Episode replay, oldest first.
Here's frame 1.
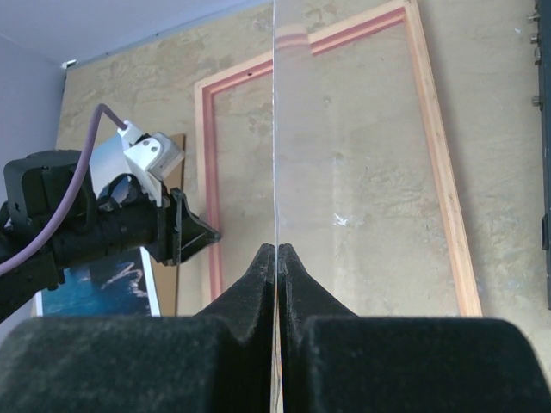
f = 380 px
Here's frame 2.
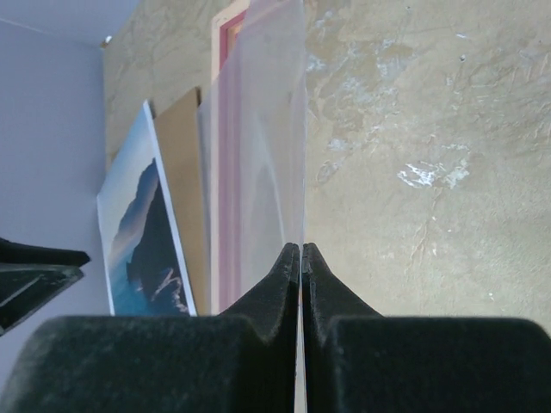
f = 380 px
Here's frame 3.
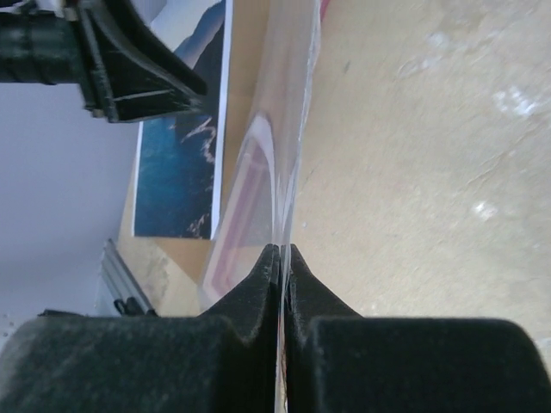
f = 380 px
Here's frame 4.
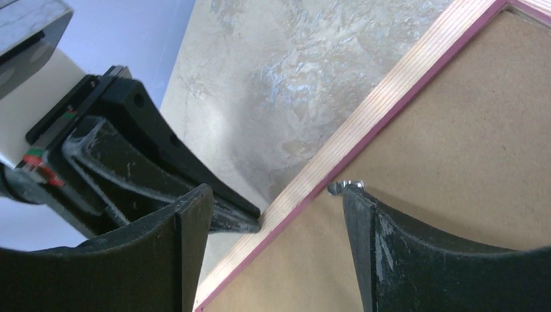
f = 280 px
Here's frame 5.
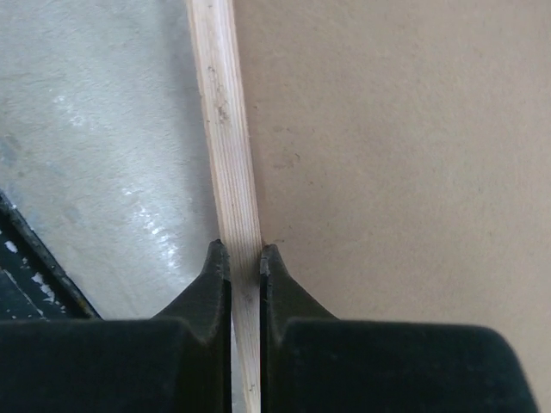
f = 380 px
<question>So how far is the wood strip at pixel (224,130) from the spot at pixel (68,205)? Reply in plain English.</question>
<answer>About 0.075 m.</answer>
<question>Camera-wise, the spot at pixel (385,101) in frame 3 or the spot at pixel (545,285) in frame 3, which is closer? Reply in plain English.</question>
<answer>The nearer one is the spot at pixel (545,285) in frame 3.</answer>
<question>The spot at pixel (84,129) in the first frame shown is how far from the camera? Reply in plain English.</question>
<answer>That's 0.740 m.</answer>
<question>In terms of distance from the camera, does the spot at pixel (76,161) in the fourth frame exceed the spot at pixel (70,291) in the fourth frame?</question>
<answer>yes</answer>
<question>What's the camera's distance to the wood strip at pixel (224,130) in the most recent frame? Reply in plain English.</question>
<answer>0.135 m from the camera.</answer>
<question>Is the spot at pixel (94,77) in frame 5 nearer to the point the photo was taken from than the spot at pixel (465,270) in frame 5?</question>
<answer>yes</answer>
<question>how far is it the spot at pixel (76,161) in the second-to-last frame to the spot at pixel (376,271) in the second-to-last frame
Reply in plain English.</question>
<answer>Straight line: 0.132 m.</answer>
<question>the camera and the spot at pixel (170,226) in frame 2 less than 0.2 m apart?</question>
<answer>no</answer>
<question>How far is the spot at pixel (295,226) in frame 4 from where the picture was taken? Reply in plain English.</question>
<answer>It's 0.190 m away.</answer>
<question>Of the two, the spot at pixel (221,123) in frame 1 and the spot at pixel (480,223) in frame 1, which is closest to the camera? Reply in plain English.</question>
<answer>That's the spot at pixel (480,223) in frame 1.</answer>
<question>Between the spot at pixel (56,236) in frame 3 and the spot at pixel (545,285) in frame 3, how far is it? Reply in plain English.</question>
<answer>Roughly 0.767 m.</answer>
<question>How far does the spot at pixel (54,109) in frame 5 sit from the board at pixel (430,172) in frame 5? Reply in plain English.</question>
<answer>About 0.158 m, straight-line.</answer>
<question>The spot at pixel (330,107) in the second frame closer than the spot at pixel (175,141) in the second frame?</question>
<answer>yes</answer>
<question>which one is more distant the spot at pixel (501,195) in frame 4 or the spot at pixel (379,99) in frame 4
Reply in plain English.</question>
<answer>I think the spot at pixel (379,99) in frame 4.</answer>
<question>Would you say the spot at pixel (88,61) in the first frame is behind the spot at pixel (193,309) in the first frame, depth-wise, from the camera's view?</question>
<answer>yes</answer>
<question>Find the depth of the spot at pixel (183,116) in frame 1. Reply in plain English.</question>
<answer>It's about 0.615 m away.</answer>
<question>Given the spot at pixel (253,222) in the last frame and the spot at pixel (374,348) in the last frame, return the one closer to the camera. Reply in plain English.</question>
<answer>Going with the spot at pixel (374,348) in the last frame.</answer>
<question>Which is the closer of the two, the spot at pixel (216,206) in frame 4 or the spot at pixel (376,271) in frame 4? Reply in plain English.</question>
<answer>I'd say the spot at pixel (376,271) in frame 4.</answer>
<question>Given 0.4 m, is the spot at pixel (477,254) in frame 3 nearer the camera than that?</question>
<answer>yes</answer>
